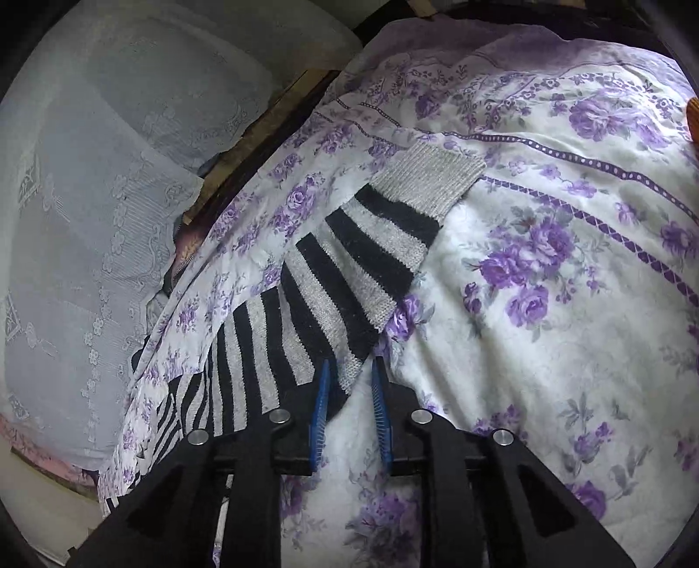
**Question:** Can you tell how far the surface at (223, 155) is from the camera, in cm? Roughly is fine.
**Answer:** 40 centimeters

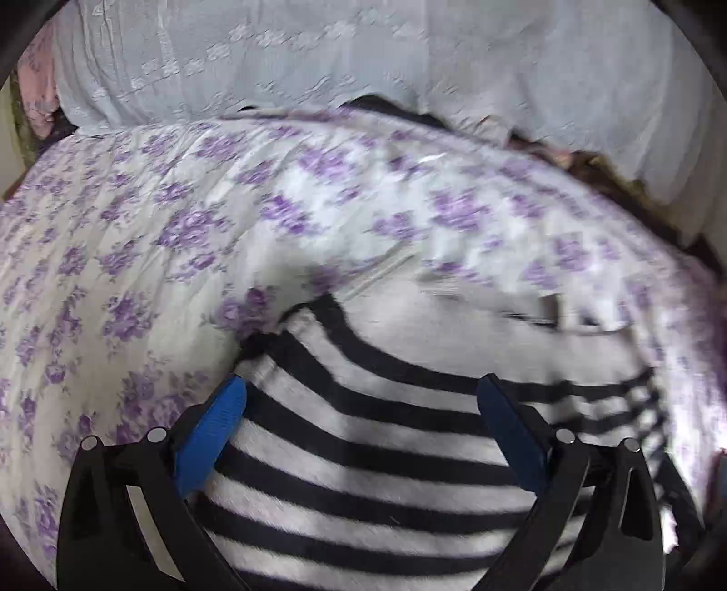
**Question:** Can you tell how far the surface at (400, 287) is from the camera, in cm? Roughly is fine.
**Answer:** 19 centimeters

